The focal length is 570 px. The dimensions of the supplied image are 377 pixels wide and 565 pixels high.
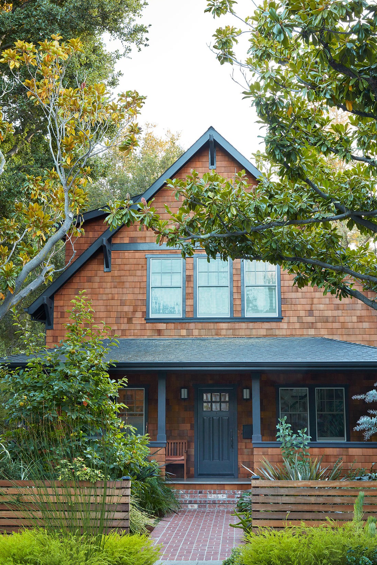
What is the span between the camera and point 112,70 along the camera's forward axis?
19.7m

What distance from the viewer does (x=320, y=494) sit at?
695 centimetres

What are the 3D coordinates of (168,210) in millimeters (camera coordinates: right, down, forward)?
(-314, -1106, 8775)

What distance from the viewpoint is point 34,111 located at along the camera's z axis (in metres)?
18.6

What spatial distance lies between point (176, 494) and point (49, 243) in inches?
219

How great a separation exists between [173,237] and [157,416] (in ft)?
21.2

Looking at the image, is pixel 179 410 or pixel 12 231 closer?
pixel 12 231

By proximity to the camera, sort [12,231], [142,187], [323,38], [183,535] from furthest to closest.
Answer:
1. [142,187]
2. [12,231]
3. [183,535]
4. [323,38]

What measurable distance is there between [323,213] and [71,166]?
574 centimetres

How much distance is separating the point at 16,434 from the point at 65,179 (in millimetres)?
5397

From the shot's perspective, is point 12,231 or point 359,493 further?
point 12,231

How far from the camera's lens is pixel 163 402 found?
12.5 m

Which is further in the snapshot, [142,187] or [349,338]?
[142,187]

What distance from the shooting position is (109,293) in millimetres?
14146

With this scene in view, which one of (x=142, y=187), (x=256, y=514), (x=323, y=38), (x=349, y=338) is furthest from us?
(x=142, y=187)

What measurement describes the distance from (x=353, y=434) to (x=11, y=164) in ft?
42.0

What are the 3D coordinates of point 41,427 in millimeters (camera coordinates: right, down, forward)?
(-1941, 1917, 7686)

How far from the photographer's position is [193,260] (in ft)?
46.6

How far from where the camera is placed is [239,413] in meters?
13.6

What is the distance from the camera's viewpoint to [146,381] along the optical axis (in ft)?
45.4

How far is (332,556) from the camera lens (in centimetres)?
578

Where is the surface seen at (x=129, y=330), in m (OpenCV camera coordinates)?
(-1.43, 1.16, 14.01)

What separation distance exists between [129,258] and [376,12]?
9733mm
